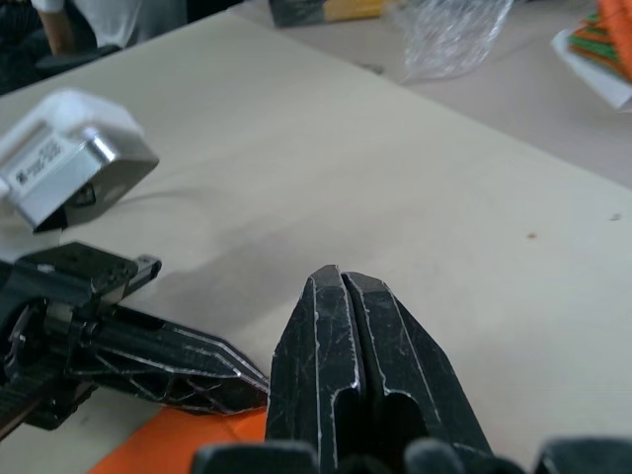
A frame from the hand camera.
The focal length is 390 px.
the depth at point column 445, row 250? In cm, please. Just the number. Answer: 19.1
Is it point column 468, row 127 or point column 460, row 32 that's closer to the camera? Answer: point column 468, row 127
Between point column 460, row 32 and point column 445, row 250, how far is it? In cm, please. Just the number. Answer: 21.5
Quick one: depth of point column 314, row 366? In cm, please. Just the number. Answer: 6.1
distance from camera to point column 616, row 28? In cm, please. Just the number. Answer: 23.7
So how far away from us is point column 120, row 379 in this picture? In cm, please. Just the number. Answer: 13.7
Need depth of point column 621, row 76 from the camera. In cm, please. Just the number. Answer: 23.9
